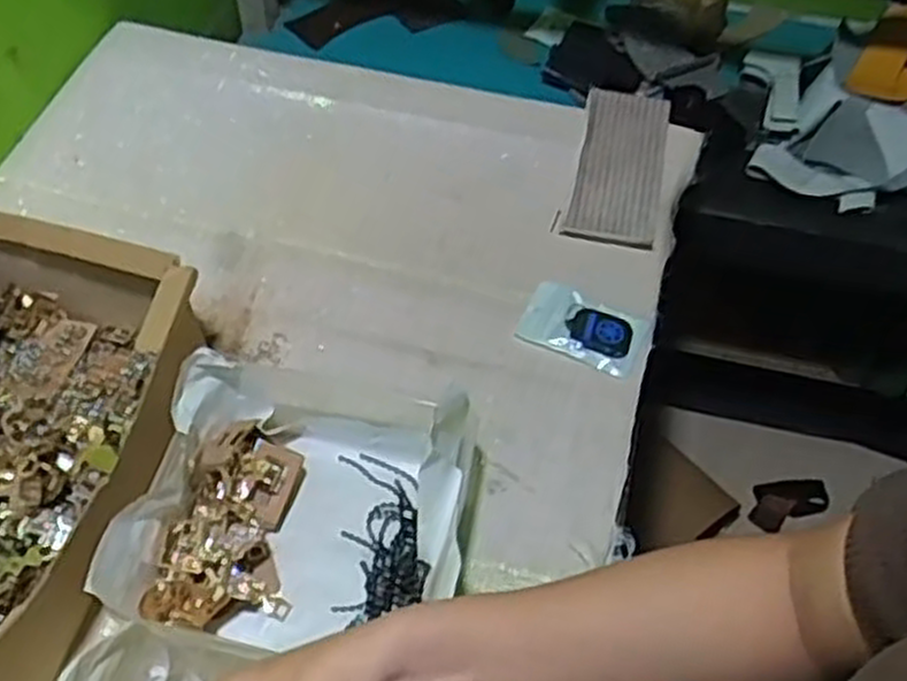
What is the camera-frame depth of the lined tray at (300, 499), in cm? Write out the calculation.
Opposite edges: (111, 521), (457, 581)
Real size across the view ≈ 23.4 cm
Size in the image = sqrt((457 - 111)^2 + (581 - 521)^2) = 351 px
Focal length ≈ 900 px
Depth = focal length * real size / size in the image = 900 * 23.4 / 351 = 60.0 cm
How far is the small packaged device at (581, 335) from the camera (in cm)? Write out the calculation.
Opposite edges: (527, 305), (636, 356)
Real size across the view ≈ 10.0 cm
Size in the image = sqrt((636 - 527)^2 + (356 - 305)^2) = 120 px
Depth = focal length * real size / size in the image = 900 * 10.0 / 120 = 75.0 cm
